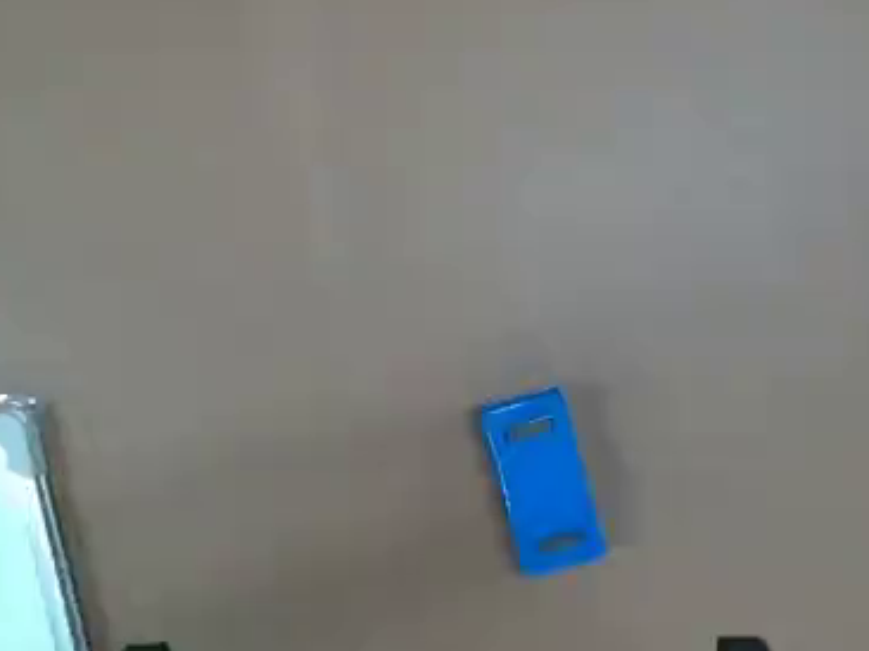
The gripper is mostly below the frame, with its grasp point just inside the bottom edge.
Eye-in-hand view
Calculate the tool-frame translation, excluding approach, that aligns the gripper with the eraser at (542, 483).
The gripper should go 1.2 inches to the right and 3.5 inches down.
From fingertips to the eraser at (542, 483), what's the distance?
My estimate: 16.0 inches.
